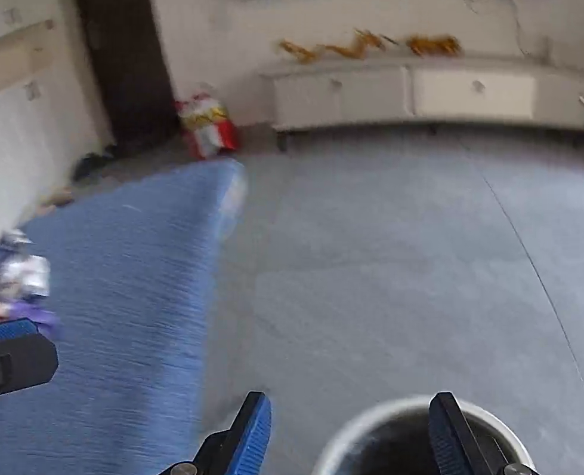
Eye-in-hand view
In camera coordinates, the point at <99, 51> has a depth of 93.9 in.
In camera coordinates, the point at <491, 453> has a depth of 2.7 in.
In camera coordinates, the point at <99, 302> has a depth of 12.8 in.
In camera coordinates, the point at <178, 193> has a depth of 18.1 in.
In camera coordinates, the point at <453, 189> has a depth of 48.8 in.
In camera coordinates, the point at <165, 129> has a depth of 100.2 in.
